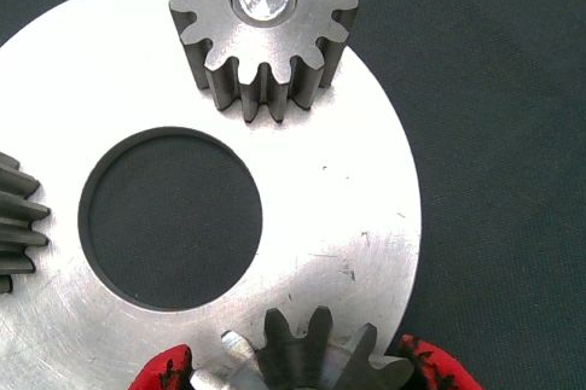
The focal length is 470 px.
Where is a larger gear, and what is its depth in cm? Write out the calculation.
Position in the image: (262, 21)
Edge pixels: (180, 38), (347, 38)
Span in the image = 347 - 180 = 167 px
True span ~ 3.8 cm
Depth = focal length * true span / span in the image = 470 * 3.8 / 167 = 10.7 cm
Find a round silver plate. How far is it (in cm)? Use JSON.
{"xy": [96, 75], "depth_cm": 13.3}
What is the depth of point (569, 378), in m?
0.136
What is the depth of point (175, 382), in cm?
8.2
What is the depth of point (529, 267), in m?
0.138
